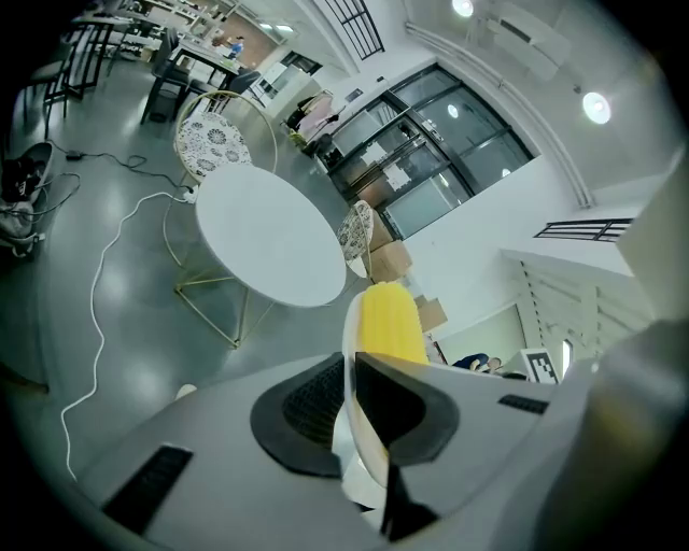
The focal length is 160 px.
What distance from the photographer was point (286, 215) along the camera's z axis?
473 mm

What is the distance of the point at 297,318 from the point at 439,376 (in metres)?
1.15

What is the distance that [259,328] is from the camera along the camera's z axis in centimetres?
84.6

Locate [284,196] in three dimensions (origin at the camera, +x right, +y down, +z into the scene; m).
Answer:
(-0.215, -0.271, 0.507)

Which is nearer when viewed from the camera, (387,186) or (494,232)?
(494,232)

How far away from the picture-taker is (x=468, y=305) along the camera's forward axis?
302.8 cm

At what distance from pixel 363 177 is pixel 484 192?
2695mm

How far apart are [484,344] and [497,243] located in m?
2.32

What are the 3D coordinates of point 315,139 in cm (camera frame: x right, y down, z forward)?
(-75.9, -328.2, 321.9)

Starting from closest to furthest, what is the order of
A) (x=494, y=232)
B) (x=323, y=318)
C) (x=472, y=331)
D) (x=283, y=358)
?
(x=283, y=358)
(x=323, y=318)
(x=494, y=232)
(x=472, y=331)

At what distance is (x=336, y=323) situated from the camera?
141.4cm

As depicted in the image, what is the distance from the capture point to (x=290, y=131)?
10.231ft

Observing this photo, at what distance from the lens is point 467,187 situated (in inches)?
111.61

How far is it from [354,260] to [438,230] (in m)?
2.73

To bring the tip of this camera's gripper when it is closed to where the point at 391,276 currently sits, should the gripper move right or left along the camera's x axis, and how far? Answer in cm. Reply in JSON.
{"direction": "right", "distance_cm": 68.1}

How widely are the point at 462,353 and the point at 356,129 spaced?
610.7cm

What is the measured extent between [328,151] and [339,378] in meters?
4.86

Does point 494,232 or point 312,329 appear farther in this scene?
point 494,232

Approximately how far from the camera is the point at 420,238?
315.7 centimetres

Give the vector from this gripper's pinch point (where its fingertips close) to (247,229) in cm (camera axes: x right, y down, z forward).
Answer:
(-22.7, -15.3, 20.6)

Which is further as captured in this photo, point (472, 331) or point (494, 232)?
point (472, 331)

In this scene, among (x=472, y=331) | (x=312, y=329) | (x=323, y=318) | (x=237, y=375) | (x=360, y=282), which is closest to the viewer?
(x=237, y=375)

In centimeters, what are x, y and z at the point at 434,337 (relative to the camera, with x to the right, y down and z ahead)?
(203.5, 146.2, 342.1)

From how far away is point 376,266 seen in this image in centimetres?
253.4

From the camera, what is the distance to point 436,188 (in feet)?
10.10

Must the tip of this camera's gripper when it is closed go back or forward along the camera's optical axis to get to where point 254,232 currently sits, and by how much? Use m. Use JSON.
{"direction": "forward", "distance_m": 0.222}

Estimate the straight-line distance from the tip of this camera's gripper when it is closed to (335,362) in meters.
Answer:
0.02
